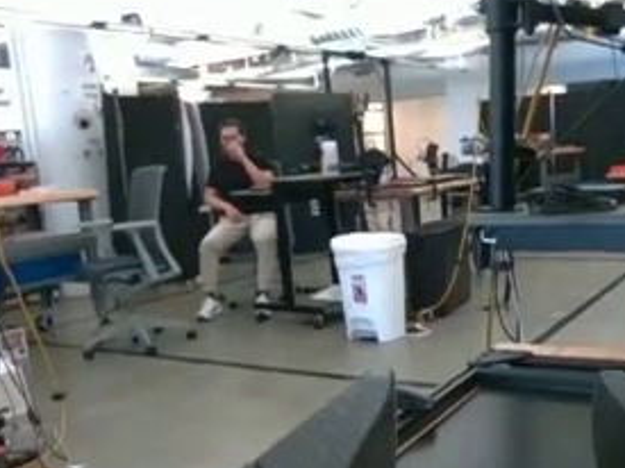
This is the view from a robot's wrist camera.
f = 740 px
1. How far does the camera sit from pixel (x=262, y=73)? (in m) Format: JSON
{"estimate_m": 5.57}
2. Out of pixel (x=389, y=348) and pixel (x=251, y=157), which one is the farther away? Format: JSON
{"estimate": "pixel (x=251, y=157)"}
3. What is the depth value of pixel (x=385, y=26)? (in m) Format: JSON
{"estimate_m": 5.33}
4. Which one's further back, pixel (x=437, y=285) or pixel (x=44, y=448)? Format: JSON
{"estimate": "pixel (x=437, y=285)"}
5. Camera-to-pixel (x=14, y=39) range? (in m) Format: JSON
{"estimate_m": 5.05}
